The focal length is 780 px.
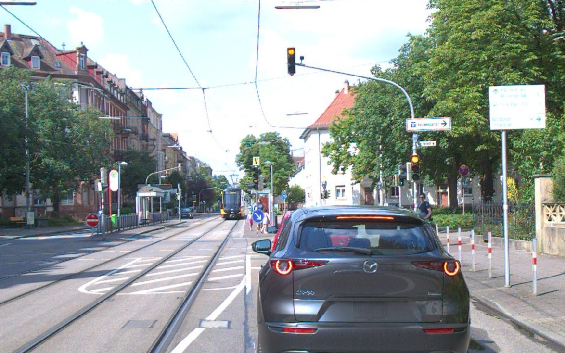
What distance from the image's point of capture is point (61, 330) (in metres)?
10.0

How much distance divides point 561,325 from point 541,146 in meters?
11.8

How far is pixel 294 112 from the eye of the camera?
60.8 meters

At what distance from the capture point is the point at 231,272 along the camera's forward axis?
18.1 metres

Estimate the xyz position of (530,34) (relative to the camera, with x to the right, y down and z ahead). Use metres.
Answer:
(10.57, -5.77, 32.86)

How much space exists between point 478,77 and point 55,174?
1625 inches

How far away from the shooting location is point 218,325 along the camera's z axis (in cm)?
1012

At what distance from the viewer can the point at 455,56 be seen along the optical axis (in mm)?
35181

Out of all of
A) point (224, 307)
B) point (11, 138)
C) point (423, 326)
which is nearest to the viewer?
point (423, 326)

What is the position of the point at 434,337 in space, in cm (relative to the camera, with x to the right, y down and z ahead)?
(117, 118, 589)

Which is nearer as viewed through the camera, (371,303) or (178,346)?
(371,303)

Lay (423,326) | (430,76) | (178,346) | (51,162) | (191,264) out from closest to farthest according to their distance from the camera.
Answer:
(423,326), (178,346), (191,264), (430,76), (51,162)

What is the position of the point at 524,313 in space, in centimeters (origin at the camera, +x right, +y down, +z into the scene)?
(360, 195, 1133)

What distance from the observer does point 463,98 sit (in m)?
32.5

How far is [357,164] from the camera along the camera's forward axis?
74.8 metres

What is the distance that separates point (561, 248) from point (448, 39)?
16.1m

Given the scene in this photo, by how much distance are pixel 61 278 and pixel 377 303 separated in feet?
43.2

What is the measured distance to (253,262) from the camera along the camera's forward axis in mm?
20988

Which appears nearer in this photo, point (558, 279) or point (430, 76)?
point (558, 279)

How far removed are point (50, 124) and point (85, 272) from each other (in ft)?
150

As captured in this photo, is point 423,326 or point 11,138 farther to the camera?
point 11,138

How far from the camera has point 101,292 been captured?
14308 millimetres

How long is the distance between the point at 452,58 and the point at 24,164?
3540 cm
